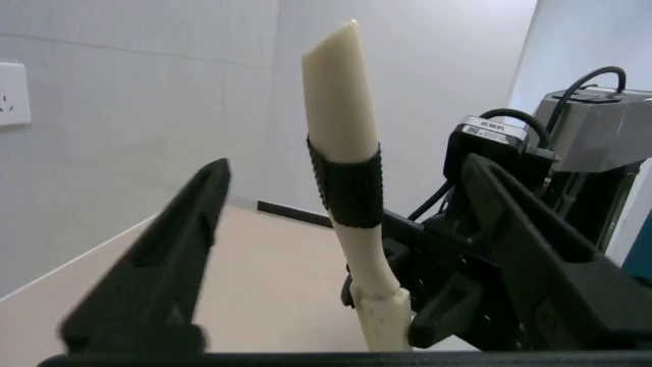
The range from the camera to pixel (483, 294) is 8 inches.
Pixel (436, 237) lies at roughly 9 inches from the camera.
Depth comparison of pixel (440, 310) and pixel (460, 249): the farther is pixel (460, 249).
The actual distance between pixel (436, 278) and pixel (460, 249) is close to 1 inch.
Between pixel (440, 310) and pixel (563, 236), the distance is 4 inches.
